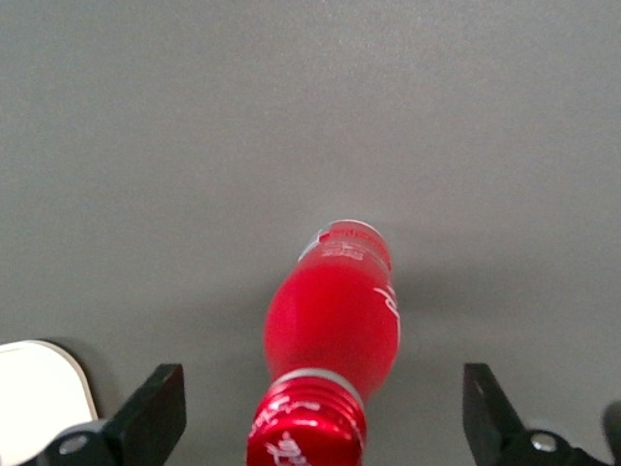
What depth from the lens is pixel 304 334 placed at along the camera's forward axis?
0.468ft

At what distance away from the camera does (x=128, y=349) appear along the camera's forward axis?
309 mm

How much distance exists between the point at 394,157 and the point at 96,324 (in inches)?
8.22

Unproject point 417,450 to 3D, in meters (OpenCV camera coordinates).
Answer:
(0.067, 0.135, 0.299)

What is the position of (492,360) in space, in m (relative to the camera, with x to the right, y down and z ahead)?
(0.109, 0.077, 0.283)

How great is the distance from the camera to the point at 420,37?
0.254 metres

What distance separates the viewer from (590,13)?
24.1 cm

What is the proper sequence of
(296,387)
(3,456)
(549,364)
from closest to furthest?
1. (296,387)
2. (549,364)
3. (3,456)

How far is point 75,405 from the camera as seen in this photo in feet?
1.038

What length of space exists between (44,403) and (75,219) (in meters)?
0.120

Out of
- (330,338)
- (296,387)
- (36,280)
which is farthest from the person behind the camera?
(36,280)

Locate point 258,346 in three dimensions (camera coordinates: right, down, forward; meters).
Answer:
(-0.031, 0.068, 0.298)

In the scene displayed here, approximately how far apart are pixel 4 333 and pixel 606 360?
0.370m

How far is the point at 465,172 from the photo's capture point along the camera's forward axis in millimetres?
265

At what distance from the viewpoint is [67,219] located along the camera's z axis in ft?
0.975

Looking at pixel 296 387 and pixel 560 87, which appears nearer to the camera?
pixel 296 387

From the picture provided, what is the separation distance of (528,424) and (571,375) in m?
0.040

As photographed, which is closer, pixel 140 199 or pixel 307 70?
pixel 307 70

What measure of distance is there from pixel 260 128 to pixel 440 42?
111 millimetres

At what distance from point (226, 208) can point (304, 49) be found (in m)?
0.101

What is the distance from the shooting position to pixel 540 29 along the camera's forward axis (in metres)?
0.245

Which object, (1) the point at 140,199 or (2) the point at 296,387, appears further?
(1) the point at 140,199

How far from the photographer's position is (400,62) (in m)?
0.258
